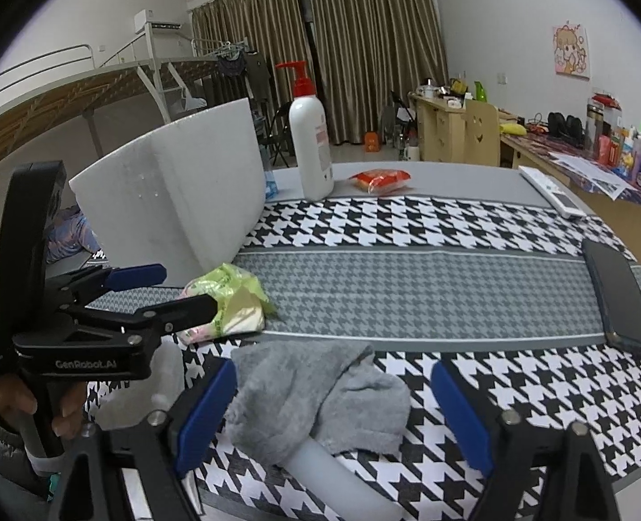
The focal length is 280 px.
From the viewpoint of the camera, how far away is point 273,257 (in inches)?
11.10

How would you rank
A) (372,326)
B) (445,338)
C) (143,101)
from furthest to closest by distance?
(143,101)
(372,326)
(445,338)

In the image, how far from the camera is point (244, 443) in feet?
0.34

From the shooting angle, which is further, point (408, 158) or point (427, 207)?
point (408, 158)

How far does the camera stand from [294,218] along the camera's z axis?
0.35 meters

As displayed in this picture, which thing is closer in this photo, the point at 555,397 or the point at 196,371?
the point at 555,397

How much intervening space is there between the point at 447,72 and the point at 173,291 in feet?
12.65

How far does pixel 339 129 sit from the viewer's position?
11.359ft

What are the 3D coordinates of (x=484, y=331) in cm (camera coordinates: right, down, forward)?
(11.9, 4.9, 16.7)

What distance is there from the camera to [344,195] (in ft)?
1.25

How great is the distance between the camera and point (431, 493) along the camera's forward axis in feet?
0.30

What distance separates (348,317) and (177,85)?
11.192 feet

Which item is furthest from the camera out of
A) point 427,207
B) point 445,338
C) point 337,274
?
point 427,207

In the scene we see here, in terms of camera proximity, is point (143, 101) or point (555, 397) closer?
point (555, 397)

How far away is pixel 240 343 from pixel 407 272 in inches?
5.97

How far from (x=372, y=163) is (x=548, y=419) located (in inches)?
18.45

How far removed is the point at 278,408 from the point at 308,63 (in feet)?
12.89

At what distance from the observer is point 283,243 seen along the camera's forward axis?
300 mm

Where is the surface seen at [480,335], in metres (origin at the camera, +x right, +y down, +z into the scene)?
(0.114, 0.051, 0.165)

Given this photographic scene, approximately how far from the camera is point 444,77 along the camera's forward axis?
105.68 inches

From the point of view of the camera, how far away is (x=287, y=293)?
0.23 metres

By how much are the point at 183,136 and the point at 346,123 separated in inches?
144.79

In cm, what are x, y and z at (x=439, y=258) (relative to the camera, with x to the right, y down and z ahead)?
(11.0, -0.3, 23.9)
